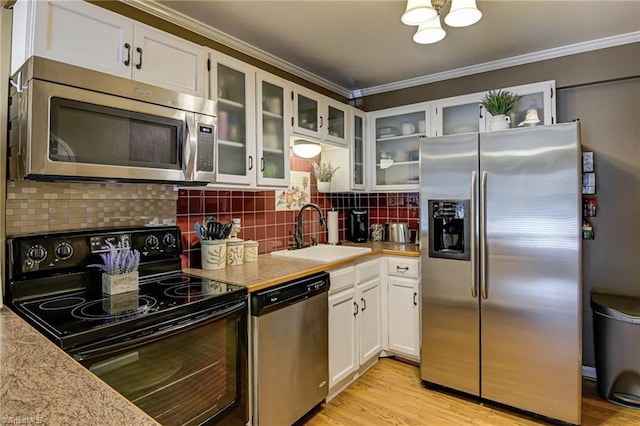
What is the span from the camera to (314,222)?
10.7ft

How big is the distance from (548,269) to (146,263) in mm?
2231

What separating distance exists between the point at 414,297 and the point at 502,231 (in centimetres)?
85

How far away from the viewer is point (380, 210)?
3650 mm

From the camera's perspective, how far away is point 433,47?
2.57 m

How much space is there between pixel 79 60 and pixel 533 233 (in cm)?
246

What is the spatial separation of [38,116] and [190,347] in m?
1.03

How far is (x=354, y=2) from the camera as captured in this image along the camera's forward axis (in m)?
1.98

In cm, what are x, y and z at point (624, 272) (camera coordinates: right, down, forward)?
(217, 42, 255)

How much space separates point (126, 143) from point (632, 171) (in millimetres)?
3186

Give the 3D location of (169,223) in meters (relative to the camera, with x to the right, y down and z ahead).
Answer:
(-0.87, 0.06, 2.07)

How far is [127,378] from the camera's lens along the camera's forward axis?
1236 millimetres

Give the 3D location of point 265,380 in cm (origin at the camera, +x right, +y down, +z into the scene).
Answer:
(-27, 83, 177)

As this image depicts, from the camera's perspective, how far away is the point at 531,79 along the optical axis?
275cm

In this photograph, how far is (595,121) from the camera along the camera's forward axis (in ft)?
8.67

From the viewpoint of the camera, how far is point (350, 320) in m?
2.48

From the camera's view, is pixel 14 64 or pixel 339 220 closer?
pixel 14 64

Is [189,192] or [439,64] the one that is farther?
[439,64]

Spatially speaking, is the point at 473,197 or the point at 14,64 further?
the point at 473,197

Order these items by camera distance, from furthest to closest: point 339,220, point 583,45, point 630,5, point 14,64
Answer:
point 339,220, point 583,45, point 630,5, point 14,64

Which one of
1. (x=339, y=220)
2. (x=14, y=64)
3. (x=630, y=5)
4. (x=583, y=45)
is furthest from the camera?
(x=339, y=220)

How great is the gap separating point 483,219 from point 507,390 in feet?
3.47

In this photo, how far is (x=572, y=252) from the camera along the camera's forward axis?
6.61 feet
